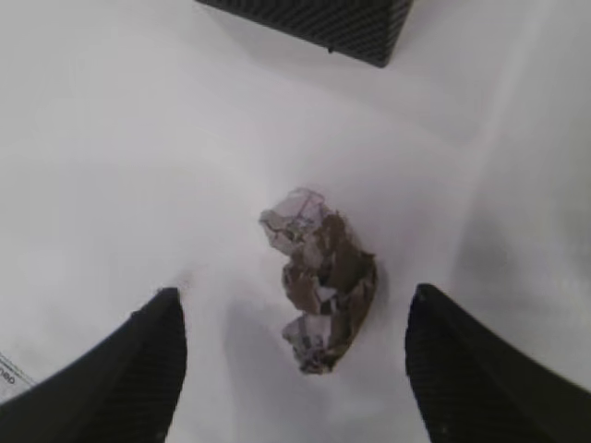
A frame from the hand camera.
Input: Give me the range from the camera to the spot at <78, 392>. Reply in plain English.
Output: About 73 mm.
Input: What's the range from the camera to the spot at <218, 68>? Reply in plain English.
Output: 154 mm or so.
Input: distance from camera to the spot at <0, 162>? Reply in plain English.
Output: The depth is 166 mm.
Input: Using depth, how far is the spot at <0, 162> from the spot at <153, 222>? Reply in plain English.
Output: Roughly 63 mm.
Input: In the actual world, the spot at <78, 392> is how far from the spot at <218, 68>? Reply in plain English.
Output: approx 111 mm
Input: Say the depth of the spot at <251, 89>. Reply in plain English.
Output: Approximately 152 mm.
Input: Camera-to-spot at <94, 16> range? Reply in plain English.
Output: It's about 162 mm away.
